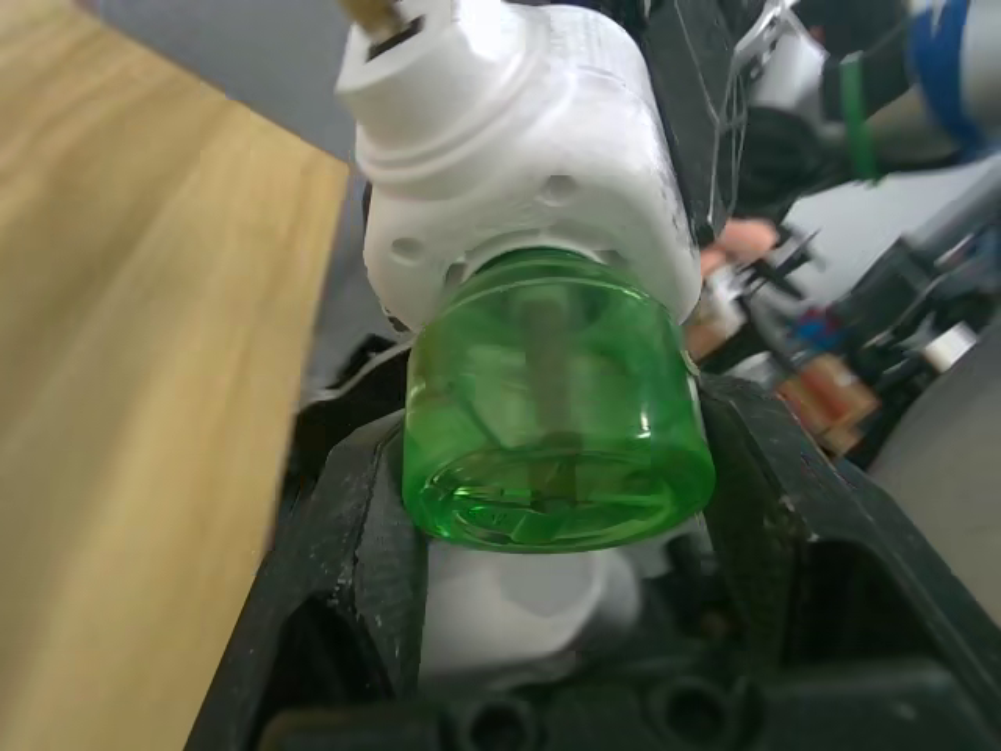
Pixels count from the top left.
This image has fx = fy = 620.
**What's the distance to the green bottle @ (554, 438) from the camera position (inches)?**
The green bottle @ (554, 438) is at a depth of 3 inches.

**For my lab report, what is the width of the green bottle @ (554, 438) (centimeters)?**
The green bottle @ (554, 438) is approximately 4 centimeters in width.

